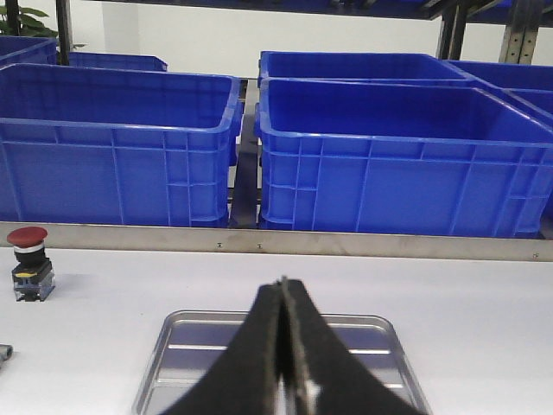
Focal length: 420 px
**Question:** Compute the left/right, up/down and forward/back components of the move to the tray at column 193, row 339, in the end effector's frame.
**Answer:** 3.4 in left; 8.3 in down; 9.8 in forward

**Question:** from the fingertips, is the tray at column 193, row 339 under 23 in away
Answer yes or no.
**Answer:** yes

